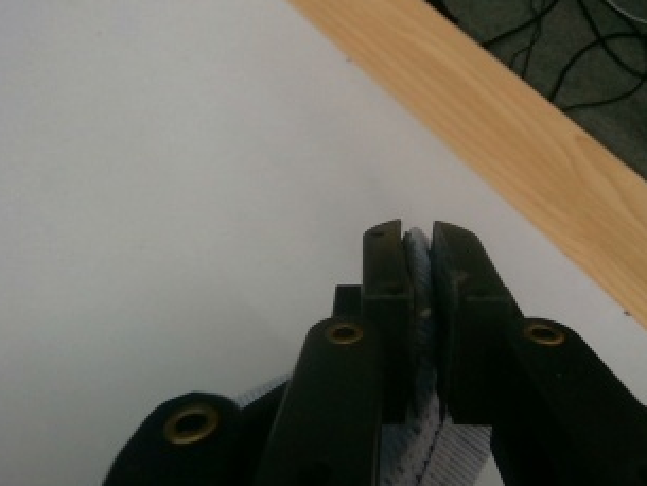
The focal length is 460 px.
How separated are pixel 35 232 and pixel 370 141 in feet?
0.53

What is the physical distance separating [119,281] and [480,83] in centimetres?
24.0

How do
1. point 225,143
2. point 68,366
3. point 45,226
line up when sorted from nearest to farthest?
1. point 68,366
2. point 45,226
3. point 225,143

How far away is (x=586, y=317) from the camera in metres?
0.20

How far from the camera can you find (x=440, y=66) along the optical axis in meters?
0.30

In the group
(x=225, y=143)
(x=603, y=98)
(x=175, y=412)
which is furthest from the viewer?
(x=603, y=98)

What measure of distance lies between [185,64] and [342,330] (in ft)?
0.76

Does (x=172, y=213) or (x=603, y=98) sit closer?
(x=172, y=213)

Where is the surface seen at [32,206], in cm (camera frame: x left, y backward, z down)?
(12.9, -21.9, -1.6)

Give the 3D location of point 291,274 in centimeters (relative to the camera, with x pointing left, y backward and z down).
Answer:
(1.3, -20.9, 1.4)

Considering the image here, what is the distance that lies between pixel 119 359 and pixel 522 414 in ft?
0.55

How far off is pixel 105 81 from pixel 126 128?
0.03 metres

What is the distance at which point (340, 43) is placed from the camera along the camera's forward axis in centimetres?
29.9

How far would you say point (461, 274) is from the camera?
83mm

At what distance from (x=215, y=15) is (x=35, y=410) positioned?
0.22m

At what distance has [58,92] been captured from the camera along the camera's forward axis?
0.814 feet

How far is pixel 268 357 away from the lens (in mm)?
192

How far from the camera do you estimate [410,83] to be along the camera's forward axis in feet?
0.94

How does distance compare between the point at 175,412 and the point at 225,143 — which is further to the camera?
the point at 225,143

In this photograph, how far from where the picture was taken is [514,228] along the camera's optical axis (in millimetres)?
223

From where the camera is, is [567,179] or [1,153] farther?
[567,179]

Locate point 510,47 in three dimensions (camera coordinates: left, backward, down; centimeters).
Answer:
(-51.0, -120.2, -53.3)

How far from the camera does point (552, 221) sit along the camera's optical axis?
0.25 m
